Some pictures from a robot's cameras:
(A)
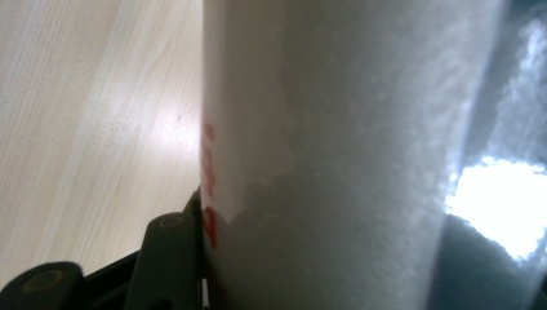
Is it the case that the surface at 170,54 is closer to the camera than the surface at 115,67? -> nope
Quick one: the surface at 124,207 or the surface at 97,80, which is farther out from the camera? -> surface at 124,207
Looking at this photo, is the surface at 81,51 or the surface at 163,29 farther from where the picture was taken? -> surface at 163,29
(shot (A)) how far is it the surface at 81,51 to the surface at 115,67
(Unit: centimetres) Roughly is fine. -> 3
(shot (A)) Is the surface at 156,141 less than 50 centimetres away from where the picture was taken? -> yep
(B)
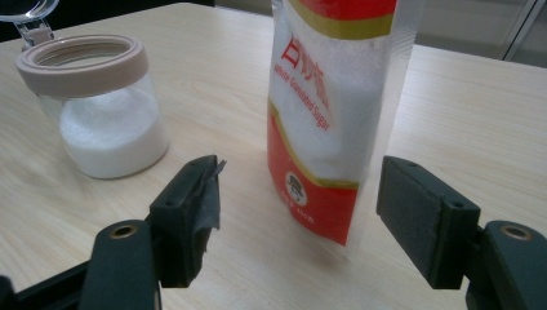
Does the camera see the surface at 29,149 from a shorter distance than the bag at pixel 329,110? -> nope
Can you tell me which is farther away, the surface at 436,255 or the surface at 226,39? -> surface at 226,39
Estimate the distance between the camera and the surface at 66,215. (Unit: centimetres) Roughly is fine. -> 20
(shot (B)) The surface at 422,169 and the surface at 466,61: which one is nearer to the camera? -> surface at 422,169
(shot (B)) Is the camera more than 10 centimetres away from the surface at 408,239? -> nope
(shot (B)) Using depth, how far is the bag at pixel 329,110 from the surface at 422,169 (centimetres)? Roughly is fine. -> 5
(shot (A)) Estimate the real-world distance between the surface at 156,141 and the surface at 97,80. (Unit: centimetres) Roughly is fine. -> 11
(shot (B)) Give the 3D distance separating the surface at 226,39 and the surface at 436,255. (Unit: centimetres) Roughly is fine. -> 50
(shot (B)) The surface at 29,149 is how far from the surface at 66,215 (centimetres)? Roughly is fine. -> 11
